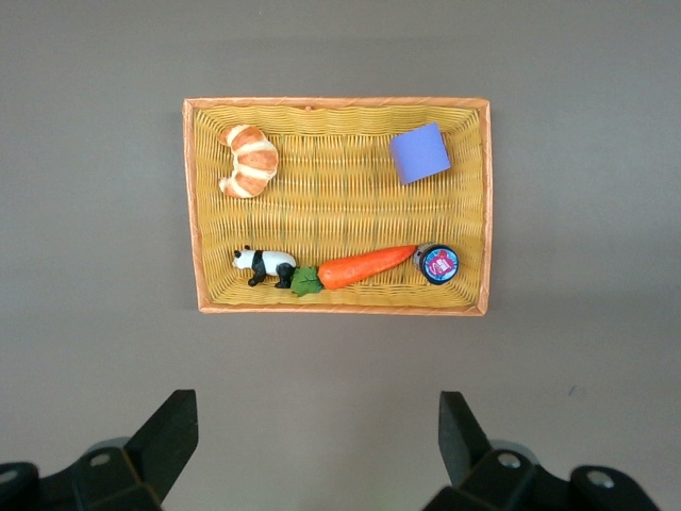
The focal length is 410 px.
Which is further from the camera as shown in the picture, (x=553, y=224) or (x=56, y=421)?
(x=56, y=421)

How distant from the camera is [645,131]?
1.911 ft

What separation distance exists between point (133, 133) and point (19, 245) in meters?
0.248

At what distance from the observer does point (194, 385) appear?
0.645 meters

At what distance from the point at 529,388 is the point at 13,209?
2.725 ft

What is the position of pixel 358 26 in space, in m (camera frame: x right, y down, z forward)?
(0.020, -0.327, 0.572)

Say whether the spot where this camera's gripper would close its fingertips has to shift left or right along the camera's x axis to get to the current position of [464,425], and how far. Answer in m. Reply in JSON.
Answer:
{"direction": "right", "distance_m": 0.047}

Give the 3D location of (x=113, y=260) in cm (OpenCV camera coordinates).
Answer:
(-35.0, 0.0, 62.2)

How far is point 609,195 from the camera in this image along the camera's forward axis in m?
0.595

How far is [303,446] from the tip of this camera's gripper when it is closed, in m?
0.546

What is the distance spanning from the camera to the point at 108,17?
577mm

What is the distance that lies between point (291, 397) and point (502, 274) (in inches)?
14.77

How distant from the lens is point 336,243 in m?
0.607

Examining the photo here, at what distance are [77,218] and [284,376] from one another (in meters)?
0.393

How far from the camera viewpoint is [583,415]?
2.096 ft

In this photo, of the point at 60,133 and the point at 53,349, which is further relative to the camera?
the point at 53,349

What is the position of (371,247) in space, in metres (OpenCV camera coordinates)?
(0.041, -0.018, 0.607)

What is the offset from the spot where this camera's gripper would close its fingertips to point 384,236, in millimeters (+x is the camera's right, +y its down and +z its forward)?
(70, -96, 440)

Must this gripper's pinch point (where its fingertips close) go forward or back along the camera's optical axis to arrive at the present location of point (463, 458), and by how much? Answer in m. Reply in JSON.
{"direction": "back", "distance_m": 0.046}

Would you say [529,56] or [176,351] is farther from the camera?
[176,351]

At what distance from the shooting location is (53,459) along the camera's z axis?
2.184ft

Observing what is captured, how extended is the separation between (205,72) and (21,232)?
0.369m

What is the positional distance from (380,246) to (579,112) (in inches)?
13.39

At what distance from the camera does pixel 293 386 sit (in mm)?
642

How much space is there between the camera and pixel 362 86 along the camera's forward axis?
1.911ft
